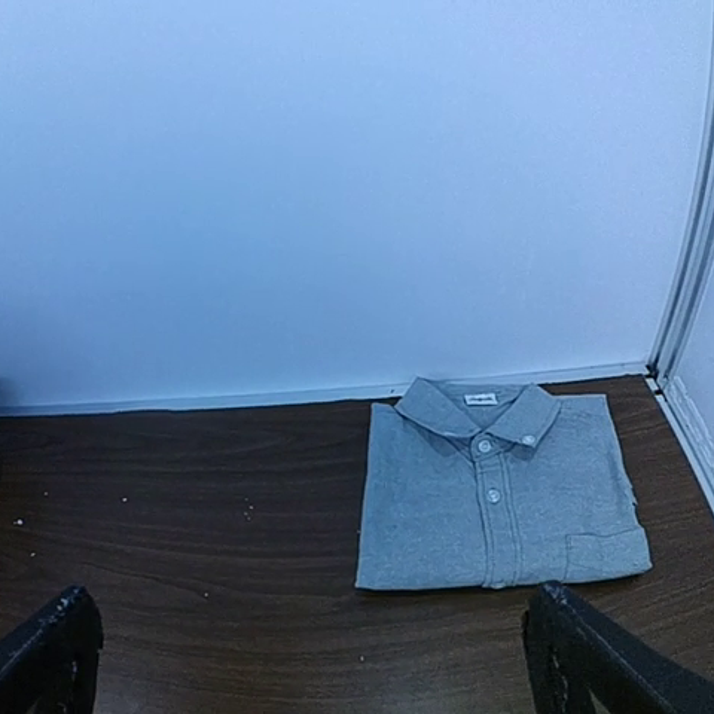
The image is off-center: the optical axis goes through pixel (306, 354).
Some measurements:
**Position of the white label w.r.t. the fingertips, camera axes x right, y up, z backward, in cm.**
(17.1, 0.7, -40.5)

